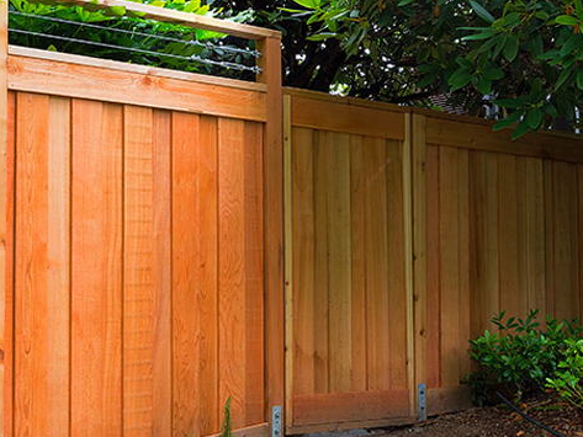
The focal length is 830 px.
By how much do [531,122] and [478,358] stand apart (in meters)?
1.34

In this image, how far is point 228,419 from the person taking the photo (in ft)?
11.9

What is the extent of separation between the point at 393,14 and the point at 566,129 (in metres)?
2.95

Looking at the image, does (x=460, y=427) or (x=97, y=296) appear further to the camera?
(x=460, y=427)

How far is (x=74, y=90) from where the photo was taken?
3.22 m

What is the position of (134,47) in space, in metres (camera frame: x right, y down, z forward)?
(-0.69, -0.76, 3.63)

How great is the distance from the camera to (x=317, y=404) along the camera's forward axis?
4.09m

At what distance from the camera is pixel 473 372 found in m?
4.69

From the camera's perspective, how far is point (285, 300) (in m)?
3.98

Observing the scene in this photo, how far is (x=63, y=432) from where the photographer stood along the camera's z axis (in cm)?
316

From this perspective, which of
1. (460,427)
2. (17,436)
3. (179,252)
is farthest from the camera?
(460,427)

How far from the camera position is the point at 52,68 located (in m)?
3.15

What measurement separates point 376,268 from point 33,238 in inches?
75.6

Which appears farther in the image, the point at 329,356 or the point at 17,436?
the point at 329,356

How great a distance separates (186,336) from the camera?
3562 mm

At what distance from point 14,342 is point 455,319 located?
8.38 feet

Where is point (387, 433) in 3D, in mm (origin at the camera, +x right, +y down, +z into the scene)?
(494, 1122, 4321)

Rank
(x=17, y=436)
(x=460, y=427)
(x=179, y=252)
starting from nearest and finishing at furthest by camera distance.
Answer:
(x=17, y=436) → (x=179, y=252) → (x=460, y=427)

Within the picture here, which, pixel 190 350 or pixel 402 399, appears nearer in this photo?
pixel 190 350

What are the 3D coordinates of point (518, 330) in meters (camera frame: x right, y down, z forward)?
(1.28, 0.64, 4.78)

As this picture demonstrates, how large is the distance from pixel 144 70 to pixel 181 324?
1093mm

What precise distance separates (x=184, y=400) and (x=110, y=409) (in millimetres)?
363

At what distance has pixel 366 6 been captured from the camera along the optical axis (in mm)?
4123
